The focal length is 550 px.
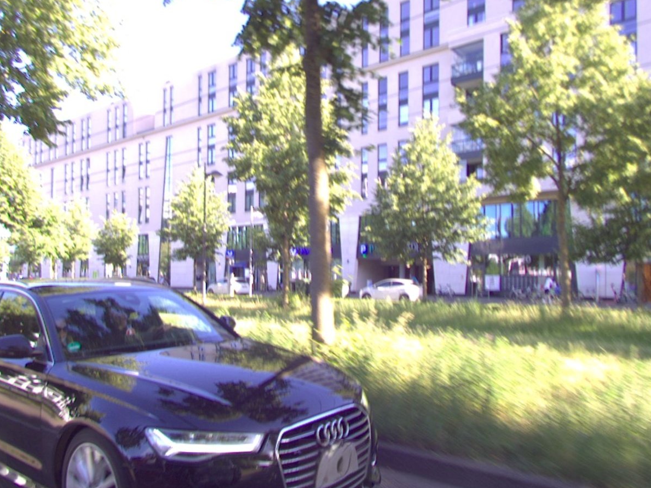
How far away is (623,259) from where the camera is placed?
81.6ft

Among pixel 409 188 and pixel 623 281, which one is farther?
pixel 623 281

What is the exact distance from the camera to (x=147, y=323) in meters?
5.05

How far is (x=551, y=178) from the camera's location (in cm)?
1614

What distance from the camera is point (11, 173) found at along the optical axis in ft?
125

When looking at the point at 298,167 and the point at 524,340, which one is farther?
the point at 298,167

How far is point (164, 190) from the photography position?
6721cm

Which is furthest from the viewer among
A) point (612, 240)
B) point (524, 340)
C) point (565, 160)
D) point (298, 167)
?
point (612, 240)

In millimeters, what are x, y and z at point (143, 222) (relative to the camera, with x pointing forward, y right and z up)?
(68996, -23527, 2708)

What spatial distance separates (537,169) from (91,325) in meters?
13.2

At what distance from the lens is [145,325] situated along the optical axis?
5017mm

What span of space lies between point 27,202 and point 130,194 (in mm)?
32692

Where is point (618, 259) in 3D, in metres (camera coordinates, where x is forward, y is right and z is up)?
(25.06, 12.72, -0.68)

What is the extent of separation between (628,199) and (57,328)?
23.2 meters

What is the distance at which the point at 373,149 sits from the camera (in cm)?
654

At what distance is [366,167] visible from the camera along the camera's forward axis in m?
49.0

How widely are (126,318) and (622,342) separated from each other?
443 inches

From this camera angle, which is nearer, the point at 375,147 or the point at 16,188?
the point at 375,147

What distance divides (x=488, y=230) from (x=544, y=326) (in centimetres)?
1662

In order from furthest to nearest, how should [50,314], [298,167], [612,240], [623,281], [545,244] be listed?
[545,244] > [623,281] > [612,240] > [298,167] > [50,314]

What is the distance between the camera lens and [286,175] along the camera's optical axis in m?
19.2

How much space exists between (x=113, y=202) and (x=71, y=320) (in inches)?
2907

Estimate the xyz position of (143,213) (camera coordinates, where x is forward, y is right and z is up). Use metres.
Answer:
(69.11, -23.59, 3.80)
